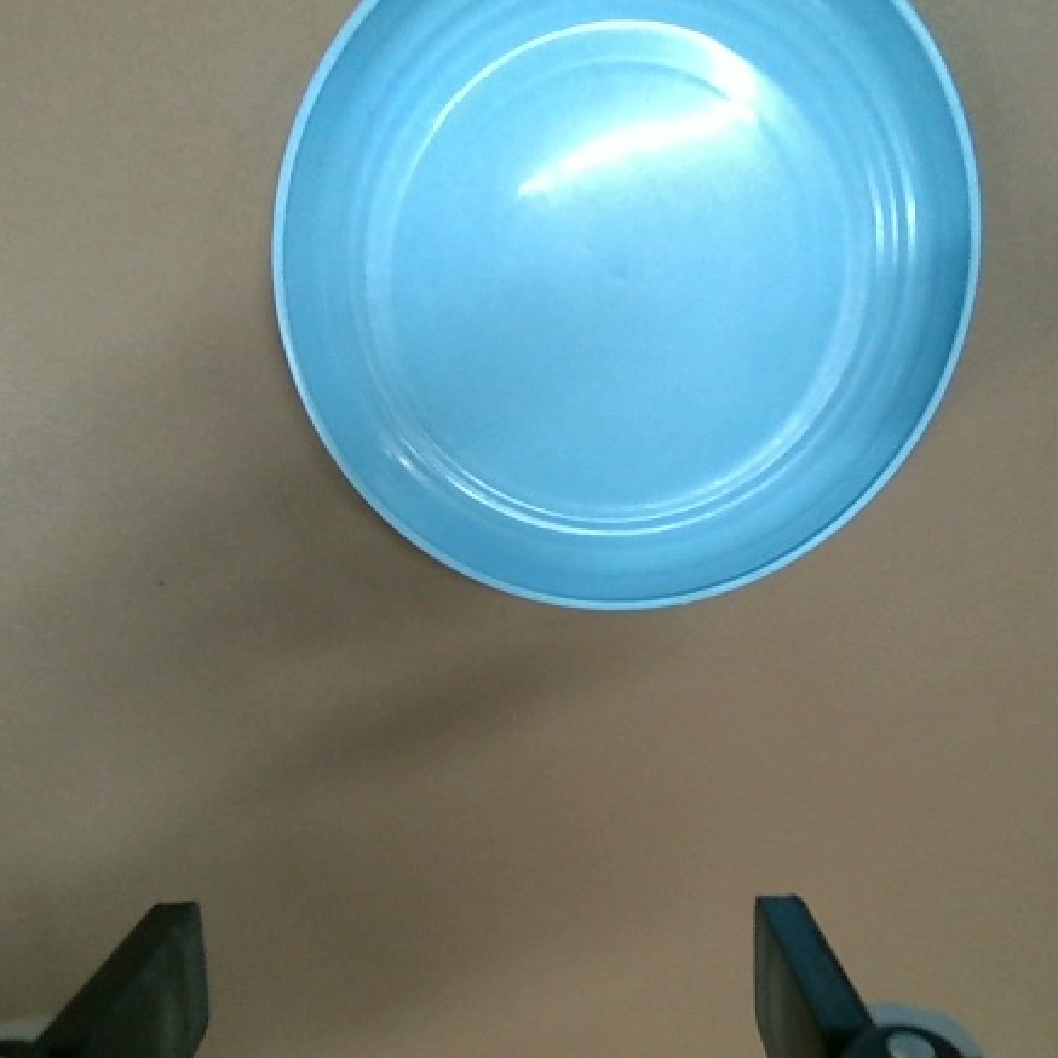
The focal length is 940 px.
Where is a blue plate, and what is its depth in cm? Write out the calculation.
Location: (625, 250)
Edges: (277, 296), (972, 296)
Size in pixels = 972 − 277 = 695 px
Actual size ≈ 19.6 cm
Distance = focal length × actual size / size in pixels = 940 × 19.6 / 695 = 26.5 cm
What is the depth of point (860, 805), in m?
0.35
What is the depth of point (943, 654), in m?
0.33
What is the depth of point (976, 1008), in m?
0.39
